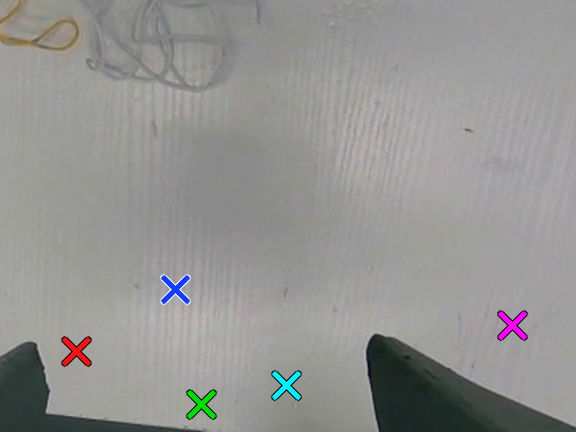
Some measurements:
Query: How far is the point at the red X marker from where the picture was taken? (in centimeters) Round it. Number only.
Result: 33
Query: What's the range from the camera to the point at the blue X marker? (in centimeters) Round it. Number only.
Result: 33
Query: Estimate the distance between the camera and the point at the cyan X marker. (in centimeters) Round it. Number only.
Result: 34
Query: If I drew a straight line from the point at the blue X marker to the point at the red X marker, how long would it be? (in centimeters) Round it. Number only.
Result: 7
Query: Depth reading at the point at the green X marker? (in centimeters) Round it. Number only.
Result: 34
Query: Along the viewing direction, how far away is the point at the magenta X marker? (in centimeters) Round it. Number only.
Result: 34
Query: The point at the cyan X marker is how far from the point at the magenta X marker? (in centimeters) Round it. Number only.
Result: 13
